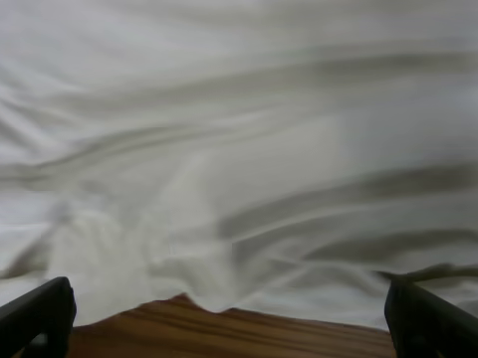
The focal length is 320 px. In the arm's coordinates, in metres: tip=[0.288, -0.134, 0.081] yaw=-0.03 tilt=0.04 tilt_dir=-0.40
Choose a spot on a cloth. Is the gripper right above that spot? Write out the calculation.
Cloth: at (253, 153)
Where the gripper would land: (225, 165)
Offset right in the picture ≈ 0.015 m
Offset up in the picture ≈ 0.007 m
Picture right, in the arm's axes = (cos(yaw), sin(yaw)) = (cos(-0.03), sin(-0.03)) = (1.000, -0.030)
Picture up, in the arm's axes = (-sin(yaw), cos(yaw)) = (0.030, 1.000)
Move = offset right * picture right + offset up * picture up = 0.015 * (1.000, -0.030) + 0.007 * (0.030, 1.000) = (0.015, 0.007) m
New position = tip + move = (0.288, -0.134) + (0.015, 0.007) = (0.303, -0.127) m
Distance to move = sqrt(0.015^2 + 0.007^2) = 0.017 m
Lined up (within 0.02 m)? 0.017 < 0.02, so yes
